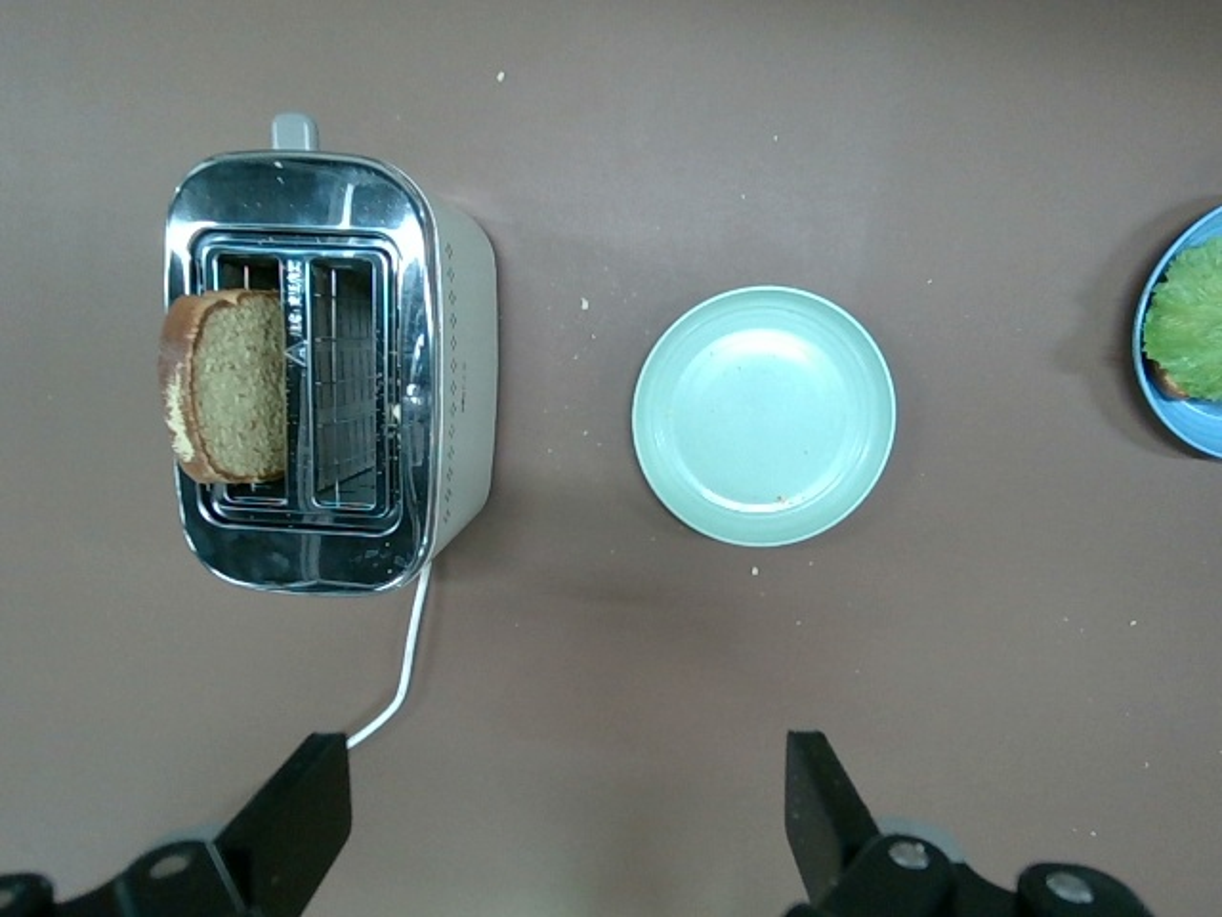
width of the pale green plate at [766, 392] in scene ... 19.8 cm.
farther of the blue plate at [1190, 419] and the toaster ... The blue plate.
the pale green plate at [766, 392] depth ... 57.3 cm.
